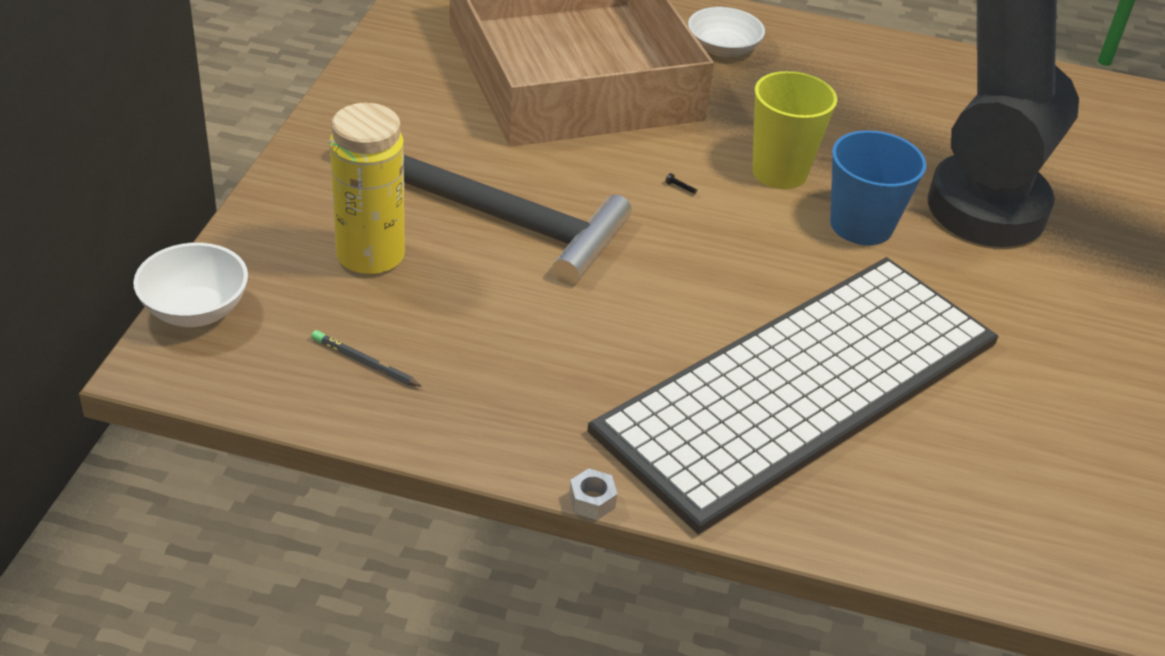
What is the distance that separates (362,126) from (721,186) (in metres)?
0.386

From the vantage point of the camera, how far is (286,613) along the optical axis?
5.668ft

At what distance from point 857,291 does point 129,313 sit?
3.519 ft

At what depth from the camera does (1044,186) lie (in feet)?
4.490

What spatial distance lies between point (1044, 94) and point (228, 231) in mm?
742

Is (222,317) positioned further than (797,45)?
No

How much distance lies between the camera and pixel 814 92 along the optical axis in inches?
54.32

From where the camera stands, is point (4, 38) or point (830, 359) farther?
point (4, 38)

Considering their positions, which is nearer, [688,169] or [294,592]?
[688,169]

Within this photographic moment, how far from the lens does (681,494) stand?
1.076 m

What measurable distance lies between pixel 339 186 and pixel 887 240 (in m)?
0.515

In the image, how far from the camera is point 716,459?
43.33 inches

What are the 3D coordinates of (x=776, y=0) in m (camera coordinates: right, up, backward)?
(0.397, 0.669, -2.914)

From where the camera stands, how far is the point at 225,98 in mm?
2515

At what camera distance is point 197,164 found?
2016 mm

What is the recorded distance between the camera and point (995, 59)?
49.58 inches

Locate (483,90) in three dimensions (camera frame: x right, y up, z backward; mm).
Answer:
(-102, 245, -1472)
